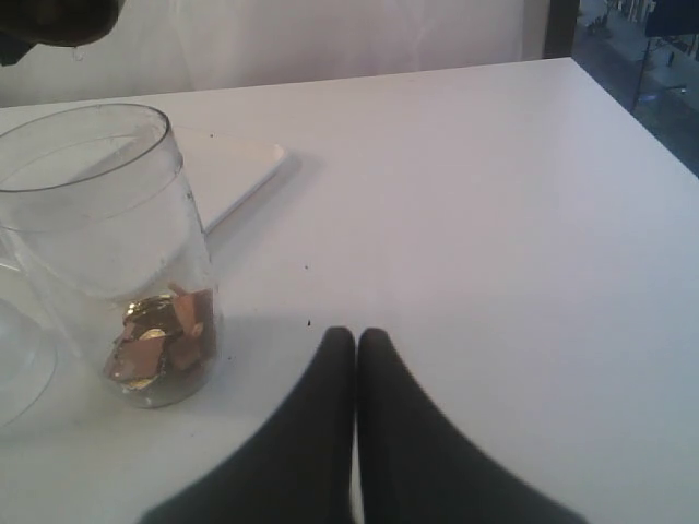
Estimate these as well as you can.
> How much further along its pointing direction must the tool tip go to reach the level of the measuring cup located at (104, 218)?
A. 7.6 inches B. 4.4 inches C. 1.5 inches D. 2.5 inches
B
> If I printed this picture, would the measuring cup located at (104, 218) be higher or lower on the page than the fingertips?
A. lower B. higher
B
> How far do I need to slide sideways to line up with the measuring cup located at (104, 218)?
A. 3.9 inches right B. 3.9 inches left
B
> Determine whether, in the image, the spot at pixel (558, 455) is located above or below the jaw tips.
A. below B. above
A
